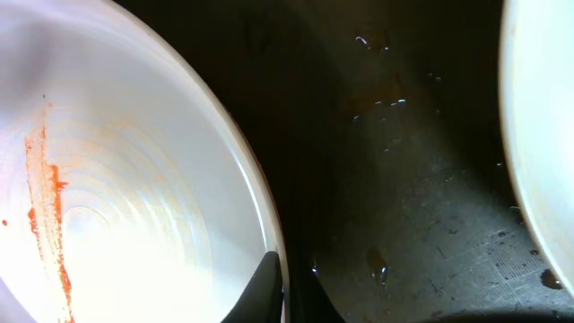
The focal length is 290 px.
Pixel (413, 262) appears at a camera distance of 9.0 cm.
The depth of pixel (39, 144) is 12.0 cm.
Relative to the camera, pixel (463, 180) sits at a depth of 8.0 cm.
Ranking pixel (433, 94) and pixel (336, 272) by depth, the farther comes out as pixel (336, 272).
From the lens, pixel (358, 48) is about 8.0 cm away.
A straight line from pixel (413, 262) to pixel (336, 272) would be 2.5 cm long.
